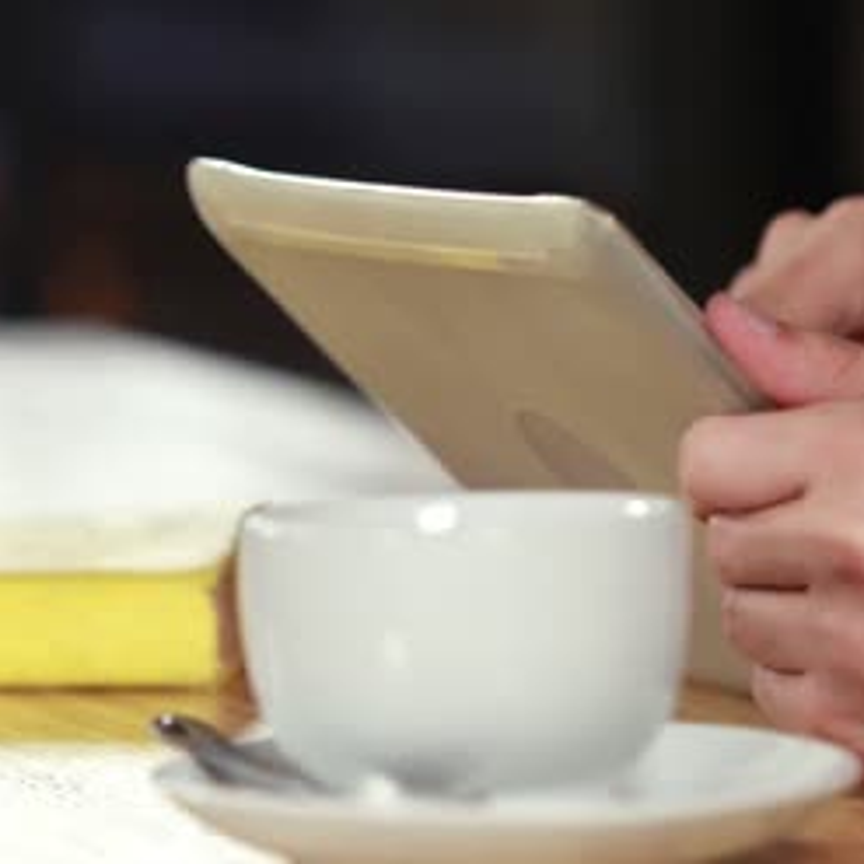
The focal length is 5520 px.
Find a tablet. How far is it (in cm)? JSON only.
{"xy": [491, 334], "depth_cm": 142.5}
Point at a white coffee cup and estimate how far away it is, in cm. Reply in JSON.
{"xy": [466, 634], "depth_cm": 119.2}
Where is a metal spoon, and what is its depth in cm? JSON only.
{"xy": [232, 757], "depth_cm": 125.9}
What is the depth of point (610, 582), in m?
1.199
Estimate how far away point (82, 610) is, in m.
1.537
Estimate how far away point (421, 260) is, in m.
1.397
